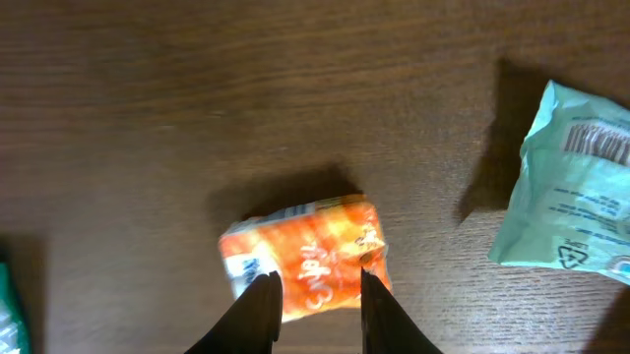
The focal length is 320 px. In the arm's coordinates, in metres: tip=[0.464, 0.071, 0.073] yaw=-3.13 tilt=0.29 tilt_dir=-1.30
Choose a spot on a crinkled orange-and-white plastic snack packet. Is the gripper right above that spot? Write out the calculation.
Crinkled orange-and-white plastic snack packet: pixel (313, 242)
Going straight down, the gripper lands at: (321, 235)
Offset right in the image ≈ -0.003 m
Offset up in the image ≈ -0.004 m
Image right, in the arm's axes = (cos(yaw), sin(yaw)) = (cos(-3.13), sin(-3.13)) = (-1.000, -0.012)
Image up, in the arm's axes = (-sin(yaw), cos(yaw)) = (0.012, -1.000)
Move = offset right × image right + offset up × image up = -0.003 × (-1.000, -0.012) + (-0.004) × (0.012, -1.000) = (0.003, 0.004) m
Target = tip + move = (0.464, 0.071) + (0.003, 0.004) = (0.467, 0.075) m
Distance to move = √(0.003² + 0.004²) = 0.005 m
Lined up (within 0.02 m)? 0.005 < 0.02, so yes
